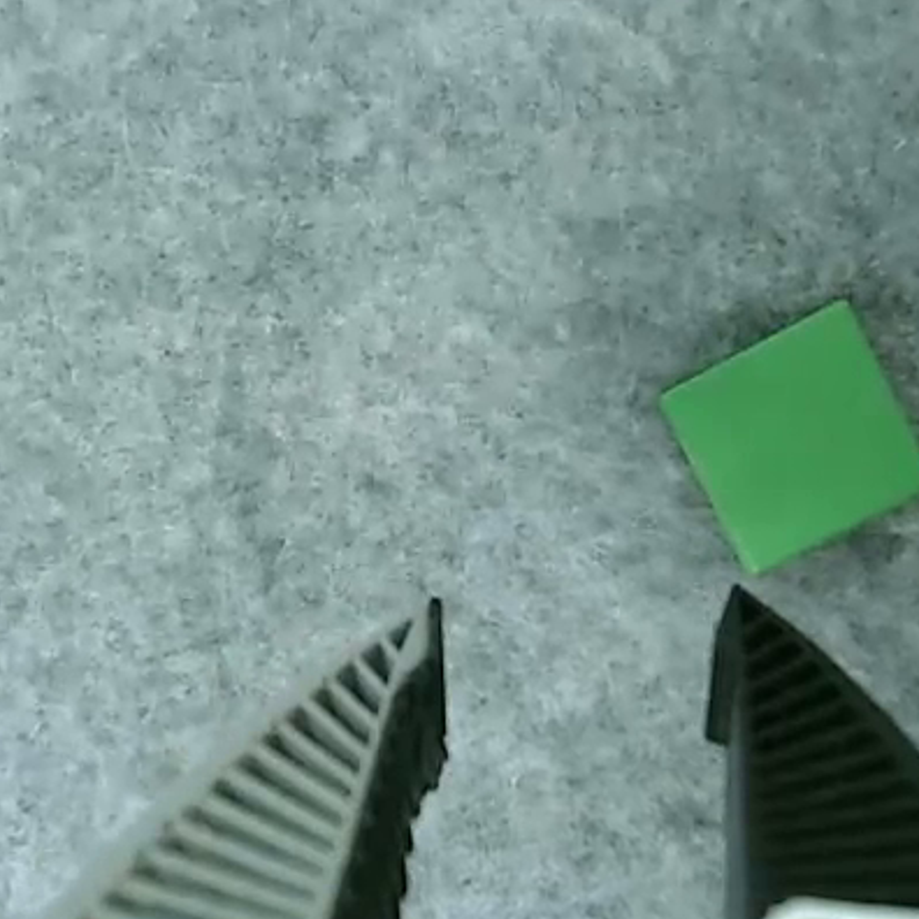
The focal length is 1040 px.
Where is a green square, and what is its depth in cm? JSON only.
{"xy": [799, 442], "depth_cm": 17.9}
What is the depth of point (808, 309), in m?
0.19
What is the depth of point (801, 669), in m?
0.11
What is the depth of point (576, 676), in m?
0.19
